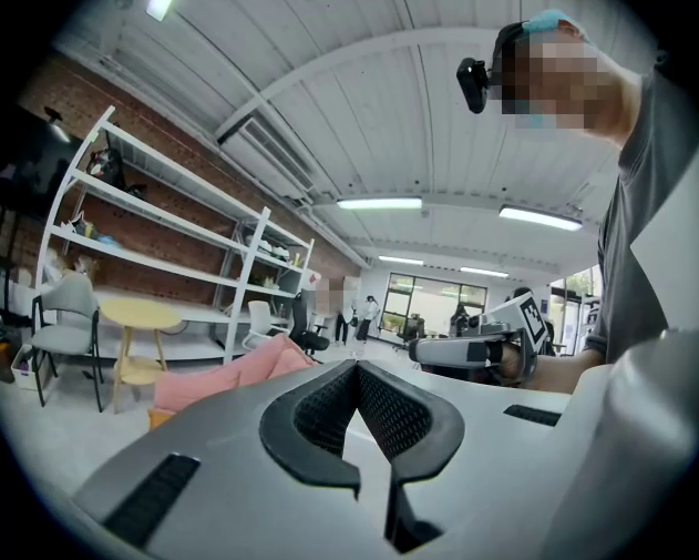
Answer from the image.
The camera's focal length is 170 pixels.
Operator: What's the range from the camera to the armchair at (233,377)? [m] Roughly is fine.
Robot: 0.67 m
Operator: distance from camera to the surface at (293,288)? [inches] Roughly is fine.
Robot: 107 in
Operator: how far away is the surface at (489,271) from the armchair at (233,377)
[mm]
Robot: 4907 mm
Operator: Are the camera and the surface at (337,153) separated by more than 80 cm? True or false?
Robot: true
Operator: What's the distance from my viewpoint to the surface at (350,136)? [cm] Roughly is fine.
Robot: 154 cm
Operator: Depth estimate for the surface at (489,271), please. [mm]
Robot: 3415 mm
